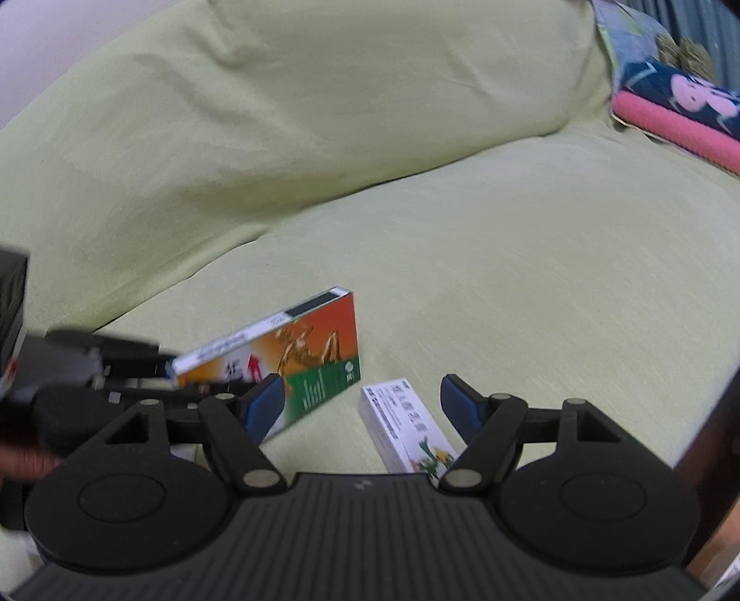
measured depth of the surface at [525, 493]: 4.9 cm.
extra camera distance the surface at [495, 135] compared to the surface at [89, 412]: 48.5 cm.
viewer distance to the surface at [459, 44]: 48.8 cm.
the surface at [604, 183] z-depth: 43.1 cm.
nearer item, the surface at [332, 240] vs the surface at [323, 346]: The surface at [323, 346].
